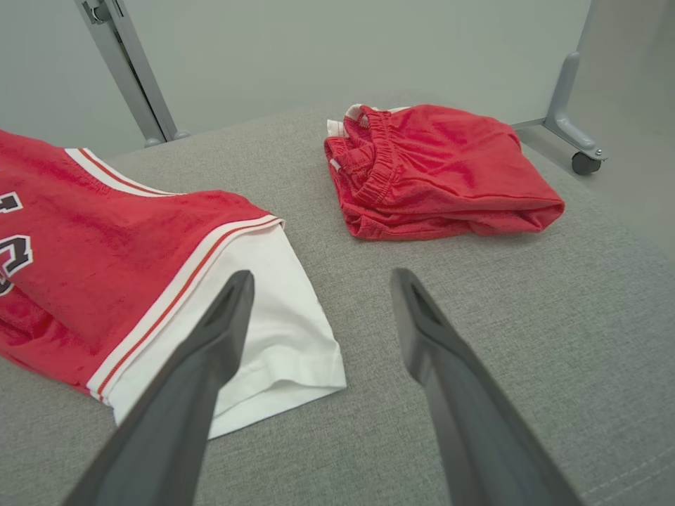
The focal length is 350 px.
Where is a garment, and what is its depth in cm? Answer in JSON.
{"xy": [398, 152], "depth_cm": 28.3}
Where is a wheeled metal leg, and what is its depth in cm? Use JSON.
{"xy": [592, 155], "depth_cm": 86.0}
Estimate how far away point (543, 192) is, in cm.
23.4
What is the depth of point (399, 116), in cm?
31.5
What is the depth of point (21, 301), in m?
0.230
